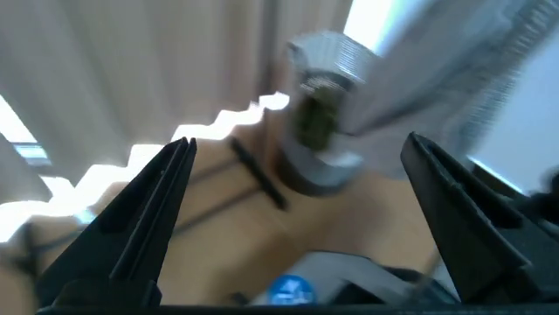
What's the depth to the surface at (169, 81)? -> Approximately 1013 millimeters.
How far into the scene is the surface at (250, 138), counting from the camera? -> Approximately 1287 millimeters.
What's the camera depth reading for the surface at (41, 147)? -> Approximately 887 millimeters.
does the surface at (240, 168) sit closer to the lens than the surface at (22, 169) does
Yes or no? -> No.
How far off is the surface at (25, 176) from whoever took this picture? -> Approximately 909 millimeters.
